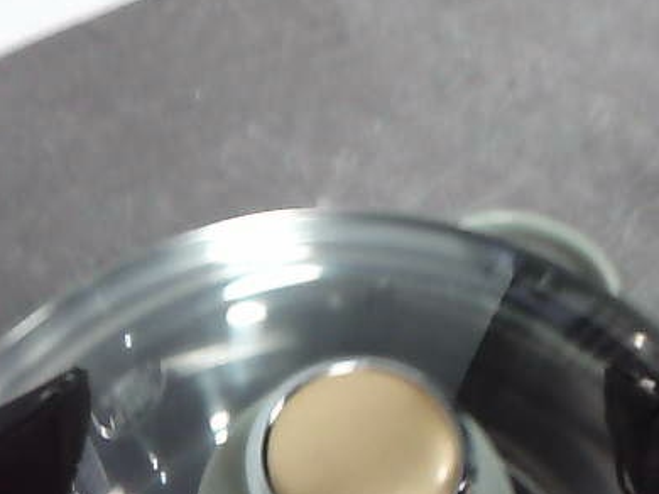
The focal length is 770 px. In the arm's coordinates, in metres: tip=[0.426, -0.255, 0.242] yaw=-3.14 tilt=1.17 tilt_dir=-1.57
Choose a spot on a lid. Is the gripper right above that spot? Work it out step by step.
Lid: pixel (188, 334)
Going straight down, the gripper lands at: (348, 482)
Offset right in the picture ≈ -0.055 m
Offset up in the picture ≈ 0.089 m
Picture right, in the arm's axes = (cos(yaw), sin(yaw)) = (cos(-3.14), sin(-3.14)) = (-1.000, -0.002)
Picture up, in the arm's axes = (-sin(yaw), cos(yaw)) = (0.002, -1.000)
Move = offset right × picture right + offset up × picture up = -0.055 × (-1.000, -0.002) + 0.089 × (0.002, -1.000) = (0.055, -0.089) m
Target = tip + move = (0.426, -0.255) + (0.055, -0.089) = (0.481, -0.344) m
Distance to move = √(0.055² + (-0.089)²) = 0.105 m
Lined up (within 0.02 m)? 0.105 ≥ 0.02, so no
